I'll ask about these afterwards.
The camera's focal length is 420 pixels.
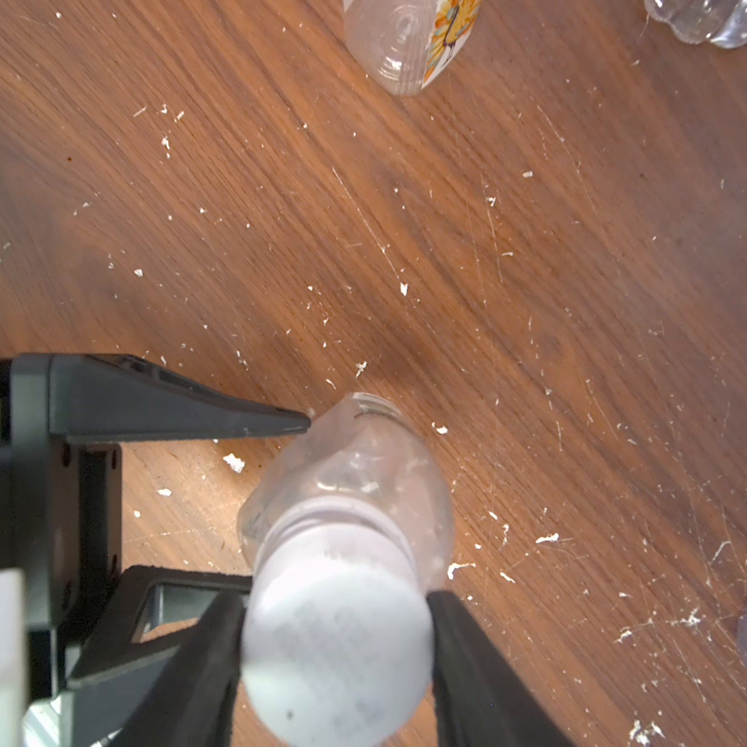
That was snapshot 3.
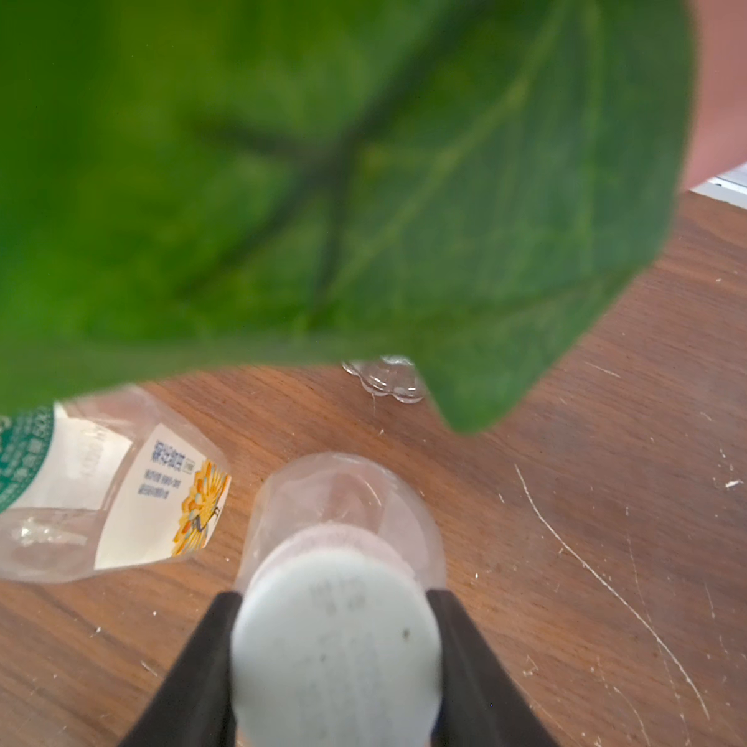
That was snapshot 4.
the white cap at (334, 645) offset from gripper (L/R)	0.003 metres right
